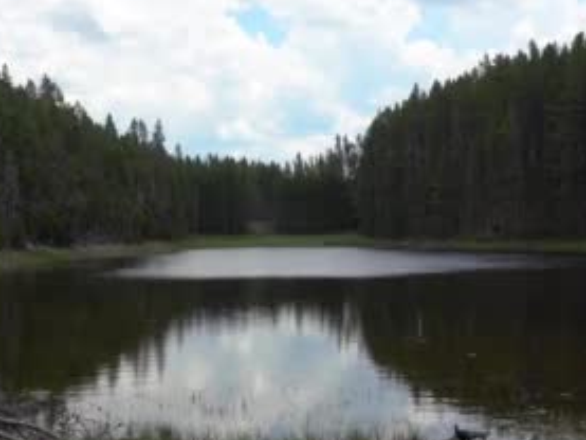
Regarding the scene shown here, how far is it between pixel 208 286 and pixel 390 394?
1119 inches

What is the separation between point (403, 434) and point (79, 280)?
3929 cm

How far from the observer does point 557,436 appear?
1275 cm

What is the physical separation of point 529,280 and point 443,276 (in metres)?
5.97

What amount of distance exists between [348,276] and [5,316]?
83.7ft

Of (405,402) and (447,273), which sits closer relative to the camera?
(405,402)

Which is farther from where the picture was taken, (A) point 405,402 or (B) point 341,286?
(B) point 341,286

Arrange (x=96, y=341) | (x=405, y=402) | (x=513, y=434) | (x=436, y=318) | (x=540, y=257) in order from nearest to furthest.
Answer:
(x=513, y=434) → (x=405, y=402) → (x=96, y=341) → (x=436, y=318) → (x=540, y=257)

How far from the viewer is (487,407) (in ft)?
49.1

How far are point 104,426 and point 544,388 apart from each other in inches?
326

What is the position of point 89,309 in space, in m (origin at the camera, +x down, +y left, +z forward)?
(3.21, 7.23, 31.86)

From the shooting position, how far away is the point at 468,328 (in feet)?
82.4

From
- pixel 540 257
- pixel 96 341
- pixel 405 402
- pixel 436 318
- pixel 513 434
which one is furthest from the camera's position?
pixel 540 257

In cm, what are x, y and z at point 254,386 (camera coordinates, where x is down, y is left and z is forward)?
(329, 76, 1772)

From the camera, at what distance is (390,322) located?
89.3 ft

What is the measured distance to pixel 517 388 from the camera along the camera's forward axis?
1656 cm

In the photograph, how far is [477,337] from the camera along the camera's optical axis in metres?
23.3

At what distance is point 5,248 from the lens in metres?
76.8

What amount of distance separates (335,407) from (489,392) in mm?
2932

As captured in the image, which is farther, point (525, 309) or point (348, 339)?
point (525, 309)

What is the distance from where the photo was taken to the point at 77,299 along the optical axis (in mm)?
36457

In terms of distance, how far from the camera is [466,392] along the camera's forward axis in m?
16.3

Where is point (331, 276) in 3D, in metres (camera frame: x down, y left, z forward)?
(3.27, -2.20, 52.25)
